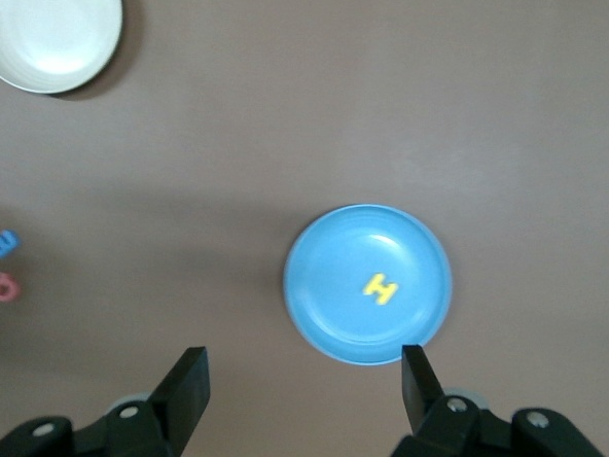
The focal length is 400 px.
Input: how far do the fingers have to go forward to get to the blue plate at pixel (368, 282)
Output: 32.5 centimetres
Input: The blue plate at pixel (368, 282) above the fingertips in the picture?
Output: yes
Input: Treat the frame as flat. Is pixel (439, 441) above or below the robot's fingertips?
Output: below
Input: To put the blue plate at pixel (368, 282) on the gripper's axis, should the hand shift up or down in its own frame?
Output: down
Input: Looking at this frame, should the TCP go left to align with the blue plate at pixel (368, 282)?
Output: no
